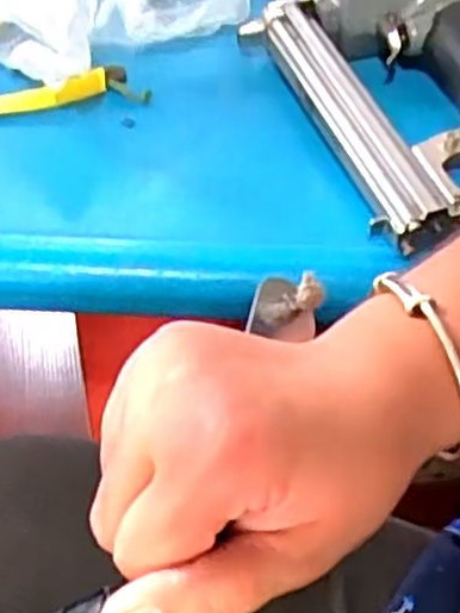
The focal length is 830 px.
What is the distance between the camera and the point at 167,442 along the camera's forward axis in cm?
21.4

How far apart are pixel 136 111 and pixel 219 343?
0.352 m

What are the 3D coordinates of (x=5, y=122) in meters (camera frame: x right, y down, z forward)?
(-0.147, -0.118, 0.546)

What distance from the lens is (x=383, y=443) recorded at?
0.234 m

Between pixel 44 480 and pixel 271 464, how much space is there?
0.531ft

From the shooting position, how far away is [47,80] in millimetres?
544

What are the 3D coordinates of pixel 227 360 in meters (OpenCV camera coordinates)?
(-0.001, 0.016, 0.233)

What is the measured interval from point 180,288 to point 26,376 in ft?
2.087

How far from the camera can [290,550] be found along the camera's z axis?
22.0cm

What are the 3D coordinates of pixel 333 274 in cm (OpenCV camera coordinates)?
(5.6, -1.6, 47.5)

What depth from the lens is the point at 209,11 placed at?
23.75 inches

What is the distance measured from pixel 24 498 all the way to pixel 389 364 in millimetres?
165

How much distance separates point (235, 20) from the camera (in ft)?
2.007

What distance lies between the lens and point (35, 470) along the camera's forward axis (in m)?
0.346

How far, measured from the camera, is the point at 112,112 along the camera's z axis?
0.558 meters

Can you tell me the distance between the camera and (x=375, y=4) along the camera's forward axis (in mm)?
583
